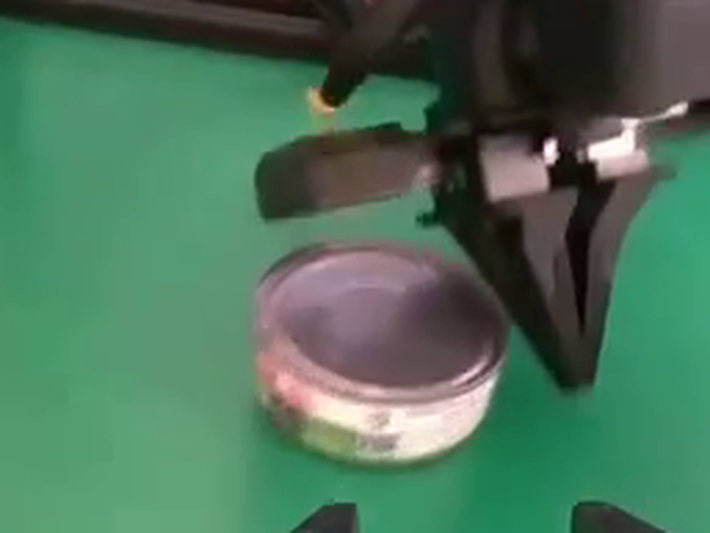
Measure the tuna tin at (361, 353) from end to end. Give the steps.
Actual span ≈ 8.1 cm
Edges: (255, 353), (504, 353)
Span in pixels = 504 − 255 = 249 px
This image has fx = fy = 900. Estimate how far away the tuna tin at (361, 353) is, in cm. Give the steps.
Distance from the camera = focal length × actual span / span in pixels = 900 × 8.1 / 249 = 29.3 cm
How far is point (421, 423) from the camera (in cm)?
28.6
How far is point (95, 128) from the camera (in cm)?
43.8
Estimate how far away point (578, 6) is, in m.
0.218
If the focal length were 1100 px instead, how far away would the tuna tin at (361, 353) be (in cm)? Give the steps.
Distance from the camera = focal length × actual span / span in pixels = 1100 × 8.1 / 249 = 35.8 cm
